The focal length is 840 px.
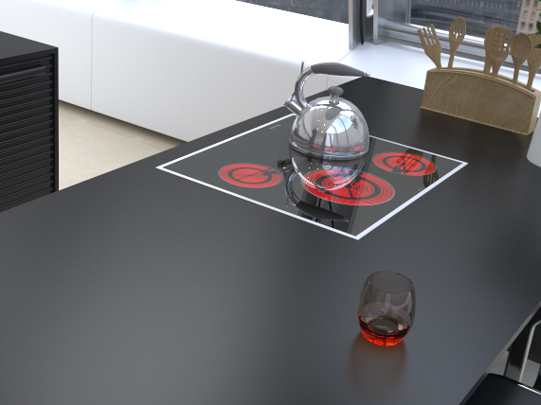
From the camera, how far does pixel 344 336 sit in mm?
1443

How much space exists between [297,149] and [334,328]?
88 cm

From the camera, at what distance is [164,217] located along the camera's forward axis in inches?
71.0

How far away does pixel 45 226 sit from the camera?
1.71 meters

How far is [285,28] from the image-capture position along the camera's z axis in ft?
14.2

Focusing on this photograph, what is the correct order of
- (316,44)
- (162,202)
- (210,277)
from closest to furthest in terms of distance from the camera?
1. (210,277)
2. (162,202)
3. (316,44)

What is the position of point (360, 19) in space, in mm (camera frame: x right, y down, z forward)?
(430, -878, 4020)

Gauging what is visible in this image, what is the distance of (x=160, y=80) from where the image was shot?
4.55m

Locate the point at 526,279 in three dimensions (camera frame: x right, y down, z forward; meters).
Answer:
(0.51, 0.15, 1.70)

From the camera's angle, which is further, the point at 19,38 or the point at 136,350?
the point at 19,38

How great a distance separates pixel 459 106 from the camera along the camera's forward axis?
2673 mm

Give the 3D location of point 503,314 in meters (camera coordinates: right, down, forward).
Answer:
(0.43, 0.21, 1.57)

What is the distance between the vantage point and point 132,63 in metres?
4.63

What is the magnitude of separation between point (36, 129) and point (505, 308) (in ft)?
6.70

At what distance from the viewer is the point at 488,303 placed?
5.24 ft

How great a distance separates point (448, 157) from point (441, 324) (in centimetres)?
89

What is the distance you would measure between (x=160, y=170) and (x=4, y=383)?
2.92 feet

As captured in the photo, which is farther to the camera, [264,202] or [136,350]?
[264,202]

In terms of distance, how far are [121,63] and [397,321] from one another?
357 cm

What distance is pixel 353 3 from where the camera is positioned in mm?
3949

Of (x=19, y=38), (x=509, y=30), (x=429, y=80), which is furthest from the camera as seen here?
(x=19, y=38)

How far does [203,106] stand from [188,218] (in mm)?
2683
